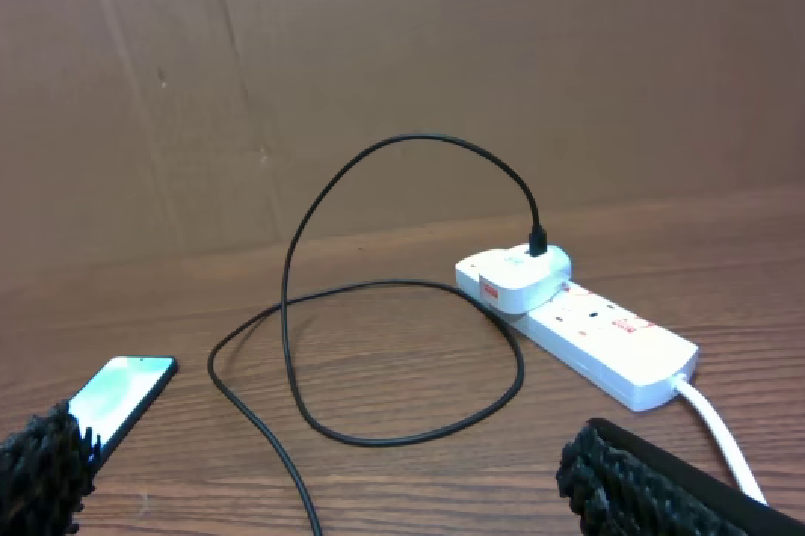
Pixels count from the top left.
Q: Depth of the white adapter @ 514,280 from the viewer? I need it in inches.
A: 14.8 inches
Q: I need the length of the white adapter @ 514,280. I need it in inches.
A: 3.6 inches
